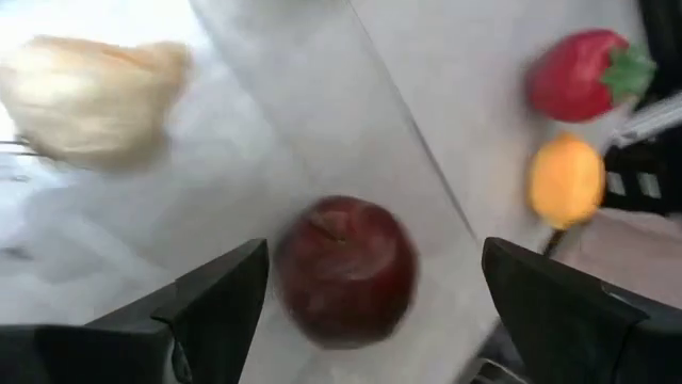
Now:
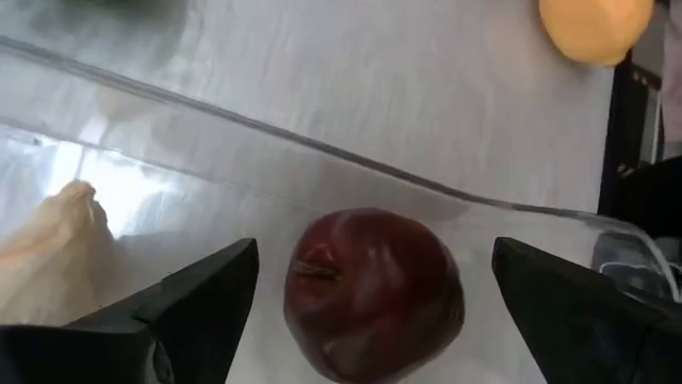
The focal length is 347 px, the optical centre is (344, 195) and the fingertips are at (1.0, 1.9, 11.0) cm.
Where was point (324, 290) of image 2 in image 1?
[324, 246]
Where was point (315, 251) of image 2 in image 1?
[334, 214]
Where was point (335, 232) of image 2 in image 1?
[355, 210]
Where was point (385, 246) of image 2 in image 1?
[390, 240]
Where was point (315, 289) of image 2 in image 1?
[318, 242]
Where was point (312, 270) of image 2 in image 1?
[323, 227]
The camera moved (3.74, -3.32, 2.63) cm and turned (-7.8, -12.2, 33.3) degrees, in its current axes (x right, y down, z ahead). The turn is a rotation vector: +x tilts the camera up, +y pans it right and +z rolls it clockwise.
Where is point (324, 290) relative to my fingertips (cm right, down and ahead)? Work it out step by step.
In image 1: (324, 246)
Lens distortion: small
Corrected for the turn = (324, 246) rotated by (7.8, 12.2, -33.3) degrees = (412, 183)
Parallax in y = 183 - 290 = -107 px
Pixels from centre = 183 - 195 = -12 px
Depth = (focal length * move down - pixels from centre * move ahead) / parallax = (347 * (-3.32) - (-12) * 2.63) / (-107) = (-1152.04 - (-31.56)) / (-107) = -1120.48 / (-107) = 10.5 cm
Right of the camera = (x - centre x) * depth / focal length = (324 - 344) * 10.5 / 347 = -0.6 cm
Down from the camera = (y - centre y) * depth / focal length = (290 - 195) * 10.5 / 347 = 2.9 cm
From the fingertips = (right, down, depth) - fingertips = (-0.6, 2.9, 10.5) - (1.0, 1.9, 11.0) = (-1.6, 1.0, -0.5) cm
Between the fingers? yes
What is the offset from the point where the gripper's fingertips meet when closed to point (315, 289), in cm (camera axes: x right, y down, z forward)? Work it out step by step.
In image 1: (318, 242)
Lens distortion: small
Corrected for the turn = (318, 242) rotated by (7.8, 12.2, -33.3) degrees = (405, 183)
Parallax in y = 183 - 289 = -106 px
Pixels from centre = 183 - 195 = -12 px
Depth = (focal length * move down - pixels from centre * move ahead) / parallax = (347 * (-3.32) - (-12) * 2.63) / (-106) = (-1152.04 - (-31.56)) / (-106) = -1120.48 / (-106) = 10.6 cm
Right of the camera = (x - centre x) * depth / focal length = (315 - 344) * 10.6 / 347 = -0.9 cm
Down from the camera = (y - centre y) * depth / focal length = (289 - 195) * 10.6 / 347 = 2.9 cm
From the fingertips = (right, down, depth) - fingertips = (-0.9, 2.9, 10.6) - (1.0, 1.9, 11.0) = (-1.9, 1.0, -0.4) cm
Between the fingers? yes
